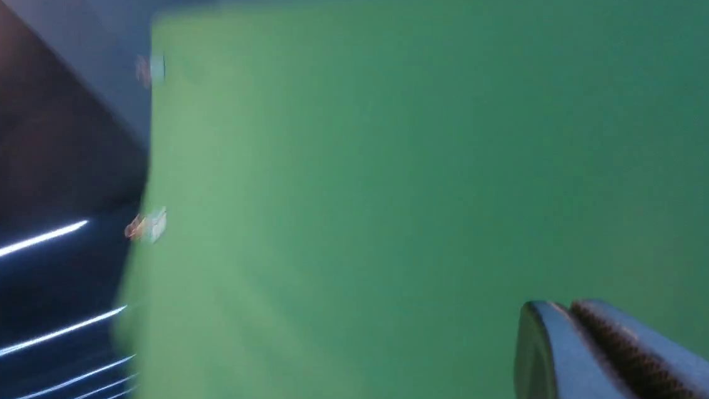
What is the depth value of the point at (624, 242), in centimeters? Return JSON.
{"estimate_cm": 64.8}

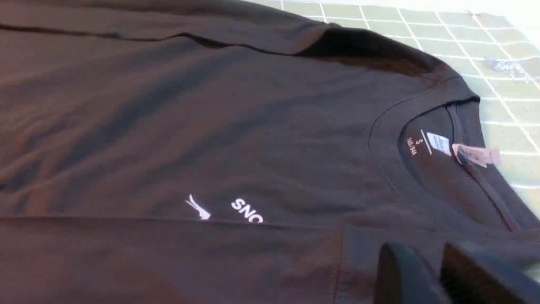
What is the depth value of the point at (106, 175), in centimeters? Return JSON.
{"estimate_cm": 31.7}

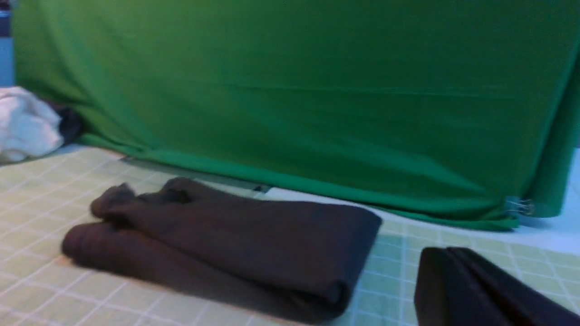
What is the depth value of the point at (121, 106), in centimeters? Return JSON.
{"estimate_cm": 81.0}

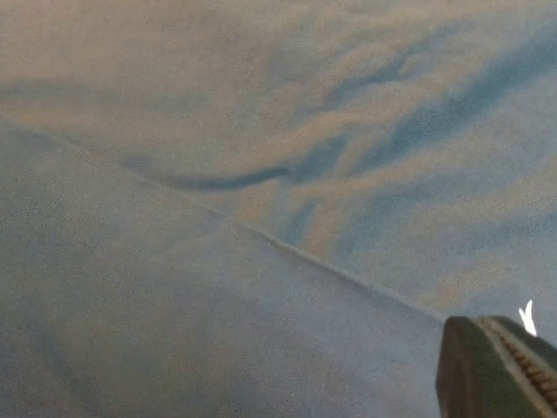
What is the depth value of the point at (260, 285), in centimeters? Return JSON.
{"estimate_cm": 22.1}

